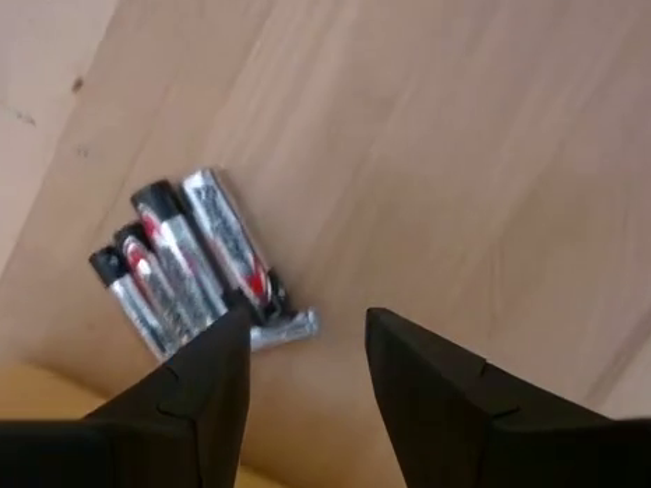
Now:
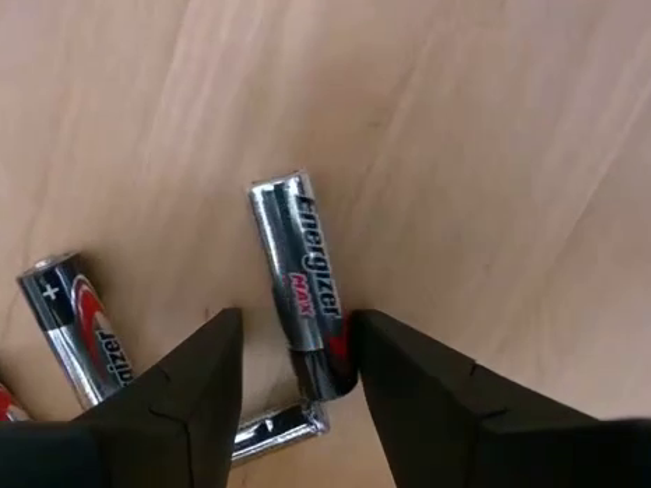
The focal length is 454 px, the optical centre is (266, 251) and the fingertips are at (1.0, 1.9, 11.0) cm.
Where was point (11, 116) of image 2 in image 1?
[137, 81]
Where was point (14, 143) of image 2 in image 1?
[135, 99]
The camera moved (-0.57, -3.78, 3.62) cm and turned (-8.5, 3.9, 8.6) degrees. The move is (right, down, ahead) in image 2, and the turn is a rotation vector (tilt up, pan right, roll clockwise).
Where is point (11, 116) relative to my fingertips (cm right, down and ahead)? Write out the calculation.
Same point in image 1: (137, 81)
Lens distortion: small
Without the rotation = (137, 81) rotated by (8.5, -3.9, -8.6) degrees = (61, 20)
Parallax in y = 20 - 116 = -96 px
Pixels from centre = 20 - 251 = -231 px
Depth = (focal length * move down - pixels from centre * move ahead) / parallax = (454 * (-3.78) - (-231) * 3.62) / (-96) = (-1716.12 - (-836.22)) / (-96) = -879.9 / (-96) = 9.2 cm
Right of the camera = (x - centre x) * depth / focal length = (11 - 266) * 9.2 / 454 = -5.2 cm
Down from the camera = (y - centre y) * depth / focal length = (116 - 251) * 9.2 / 454 = -2.7 cm
Offset = (right, down, depth) - fingertips = (-5.2, -2.7, 9.2) - (1.0, 1.9, 11.0) = (-6.2, -4.6, -1.8) cm
Would the fingertips close on that exact spot? no
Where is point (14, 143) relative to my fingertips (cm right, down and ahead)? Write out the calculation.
Same point in image 1: (135, 99)
Lens distortion: small
Without the rotation = (135, 99) rotated by (8.5, -3.9, -8.6) degrees = (63, 41)
Parallax in y = 41 - 143 = -102 px
Pixels from centre = 41 - 251 = -210 px
Depth = (focal length * move down - pixels from centre * move ahead) / parallax = (454 * (-3.78) - (-210) * 3.62) / (-102) = (-1716.12 - (-760.2)) / (-102) = -955.92 / (-102) = 9.4 cm
Right of the camera = (x - centre x) * depth / focal length = (14 - 266) * 9.4 / 454 = -5.2 cm
Down from the camera = (y - centre y) * depth / focal length = (143 - 251) * 9.4 / 454 = -2.2 cm
Offset = (right, down, depth) - fingertips = (-5.2, -2.2, 9.4) - (1.0, 1.9, 11.0) = (-6.2, -4.1, -1.6) cm
Would the fingertips close on that exact spot? no
